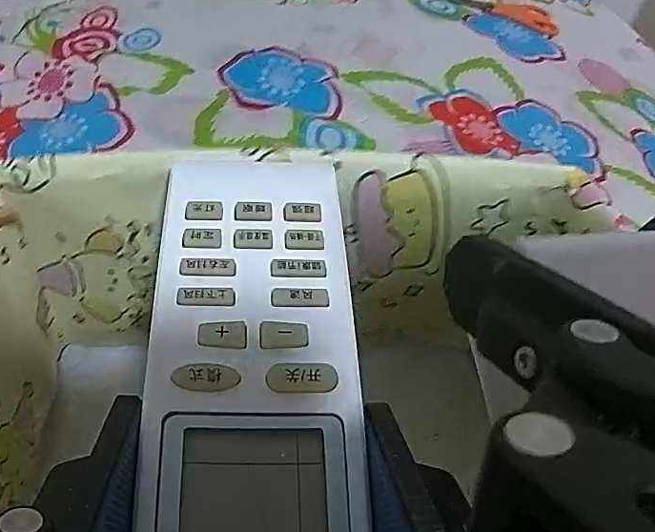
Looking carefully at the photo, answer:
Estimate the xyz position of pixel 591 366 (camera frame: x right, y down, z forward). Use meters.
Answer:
(0.034, 0.012, 0.068)

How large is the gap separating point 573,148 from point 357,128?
0.145 m

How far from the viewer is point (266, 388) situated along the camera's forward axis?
0.369 feet

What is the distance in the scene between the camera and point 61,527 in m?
0.069

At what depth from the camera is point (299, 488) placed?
10.2cm

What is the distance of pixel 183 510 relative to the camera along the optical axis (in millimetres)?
97

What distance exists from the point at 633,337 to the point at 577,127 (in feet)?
1.101

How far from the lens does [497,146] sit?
337 millimetres

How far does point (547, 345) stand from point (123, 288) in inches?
5.57

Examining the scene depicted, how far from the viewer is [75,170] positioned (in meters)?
0.152

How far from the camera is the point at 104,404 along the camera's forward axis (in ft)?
0.646

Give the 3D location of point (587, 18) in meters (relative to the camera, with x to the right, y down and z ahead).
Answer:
(0.262, -0.237, 0.498)

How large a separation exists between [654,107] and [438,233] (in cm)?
34.7

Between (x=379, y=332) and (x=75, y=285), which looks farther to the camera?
(x=379, y=332)

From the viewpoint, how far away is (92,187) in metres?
0.154

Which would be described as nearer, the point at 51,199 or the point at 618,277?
the point at 618,277

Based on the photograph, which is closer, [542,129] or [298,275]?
[298,275]
